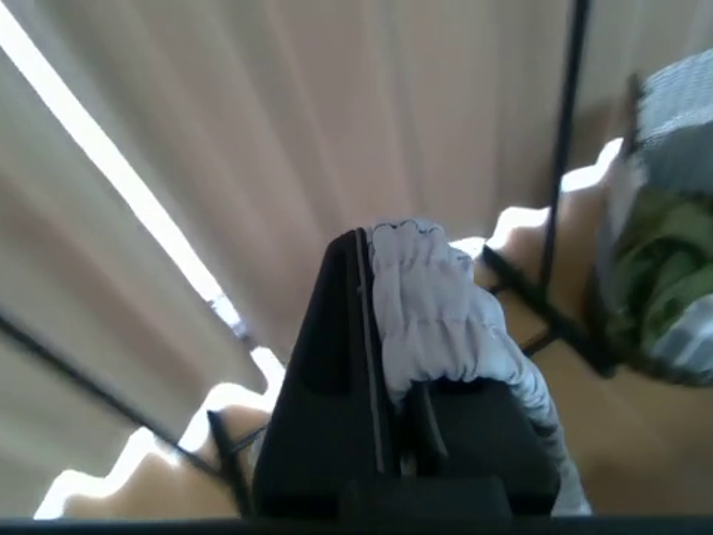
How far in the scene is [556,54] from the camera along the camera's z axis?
890 mm

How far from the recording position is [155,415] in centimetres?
98.7

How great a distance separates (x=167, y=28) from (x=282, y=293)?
0.513 metres

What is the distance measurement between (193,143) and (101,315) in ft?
1.133

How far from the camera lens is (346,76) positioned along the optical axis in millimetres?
708

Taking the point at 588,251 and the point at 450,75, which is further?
the point at 588,251

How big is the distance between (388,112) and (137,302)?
52.6 cm

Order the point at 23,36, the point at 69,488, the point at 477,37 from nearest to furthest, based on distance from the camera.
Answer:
the point at 23,36
the point at 477,37
the point at 69,488

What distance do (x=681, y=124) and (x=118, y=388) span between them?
112.7cm

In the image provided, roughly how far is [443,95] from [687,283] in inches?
18.37

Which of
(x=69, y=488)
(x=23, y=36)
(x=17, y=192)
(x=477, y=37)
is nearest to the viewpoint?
(x=23, y=36)

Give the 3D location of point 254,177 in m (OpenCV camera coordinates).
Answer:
(-0.156, -0.139, 0.739)

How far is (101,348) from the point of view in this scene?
0.821 m

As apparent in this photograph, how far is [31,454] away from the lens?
91.0 cm

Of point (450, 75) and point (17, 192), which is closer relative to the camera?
point (17, 192)

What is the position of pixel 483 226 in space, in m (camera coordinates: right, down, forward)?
(0.290, -0.096, 1.129)

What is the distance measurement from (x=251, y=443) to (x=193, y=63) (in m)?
0.771

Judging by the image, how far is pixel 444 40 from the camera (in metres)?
0.761

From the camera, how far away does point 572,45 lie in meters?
0.617

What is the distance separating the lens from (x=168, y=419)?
40.18 inches

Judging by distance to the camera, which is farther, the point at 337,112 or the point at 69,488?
the point at 69,488

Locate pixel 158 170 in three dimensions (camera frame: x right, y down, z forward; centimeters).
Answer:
(-26.8, -13.3, 64.7)

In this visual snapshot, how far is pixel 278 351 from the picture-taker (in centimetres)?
104.3
